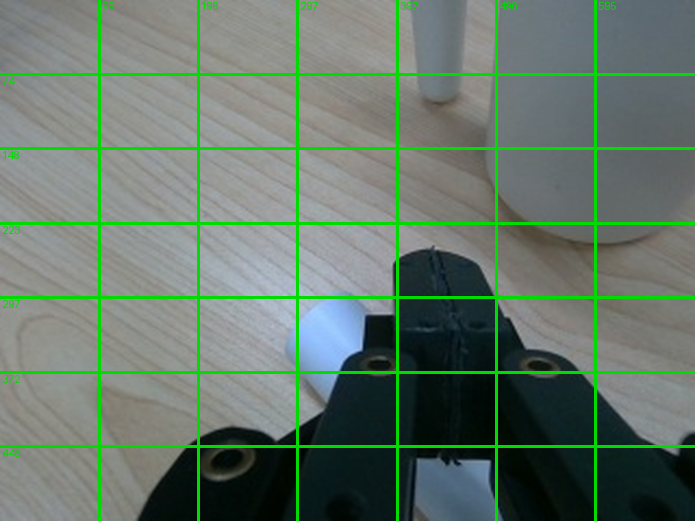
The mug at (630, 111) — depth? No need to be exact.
approx. 10 cm
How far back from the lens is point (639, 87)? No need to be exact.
approx. 9 cm
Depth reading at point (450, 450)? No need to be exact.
approx. 8 cm
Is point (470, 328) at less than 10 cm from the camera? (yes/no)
yes
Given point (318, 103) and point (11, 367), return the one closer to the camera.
point (11, 367)
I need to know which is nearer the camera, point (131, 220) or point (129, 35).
point (131, 220)
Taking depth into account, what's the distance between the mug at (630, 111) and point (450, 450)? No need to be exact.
approx. 8 cm
